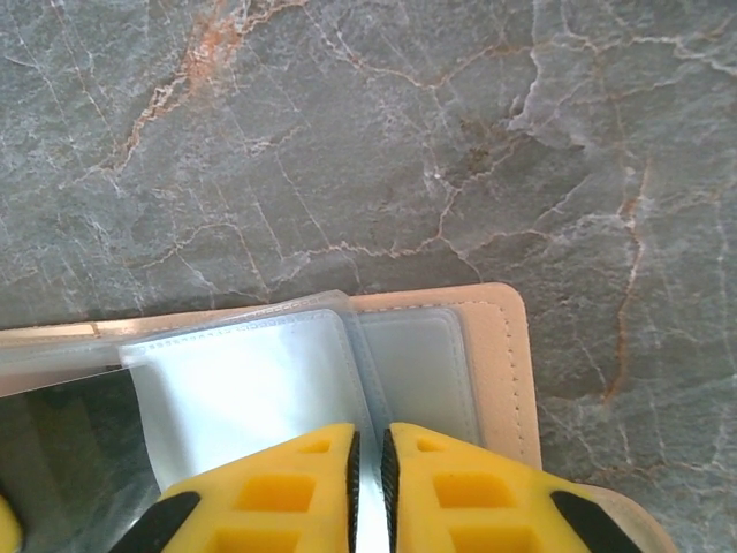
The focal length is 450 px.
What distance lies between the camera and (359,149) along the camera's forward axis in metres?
0.086

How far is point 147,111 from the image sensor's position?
97mm

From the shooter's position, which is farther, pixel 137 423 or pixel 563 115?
pixel 137 423

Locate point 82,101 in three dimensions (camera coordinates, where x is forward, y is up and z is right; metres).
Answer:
(0.101, 0.039, -0.066)

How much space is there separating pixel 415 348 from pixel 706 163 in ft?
0.189

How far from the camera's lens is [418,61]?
7.9 cm

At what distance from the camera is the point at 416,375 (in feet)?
0.291

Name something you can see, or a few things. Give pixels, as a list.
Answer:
- clear sleeve page (242, 392)

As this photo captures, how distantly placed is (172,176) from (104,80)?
0.026m

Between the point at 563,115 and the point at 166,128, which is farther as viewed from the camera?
the point at 166,128

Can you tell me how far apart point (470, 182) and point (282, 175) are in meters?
0.037

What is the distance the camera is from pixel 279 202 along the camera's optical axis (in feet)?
0.305

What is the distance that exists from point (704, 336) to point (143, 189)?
116 millimetres

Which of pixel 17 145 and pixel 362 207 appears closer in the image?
pixel 362 207

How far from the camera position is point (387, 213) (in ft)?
0.285

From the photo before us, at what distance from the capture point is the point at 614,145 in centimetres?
7.4

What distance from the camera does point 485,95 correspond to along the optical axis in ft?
0.254

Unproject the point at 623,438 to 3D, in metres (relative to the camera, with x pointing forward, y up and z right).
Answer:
(0.083, -0.031, 0.047)
